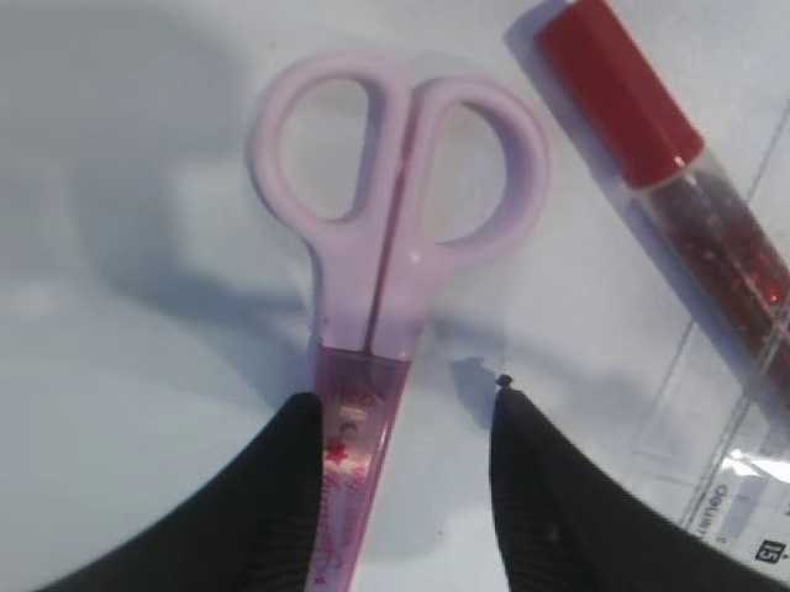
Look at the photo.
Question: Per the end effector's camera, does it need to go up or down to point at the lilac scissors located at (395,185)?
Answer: up

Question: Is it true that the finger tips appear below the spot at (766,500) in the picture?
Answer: no

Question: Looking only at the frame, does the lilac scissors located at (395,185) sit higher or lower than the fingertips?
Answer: higher

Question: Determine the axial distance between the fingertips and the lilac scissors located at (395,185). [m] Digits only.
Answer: 0.012

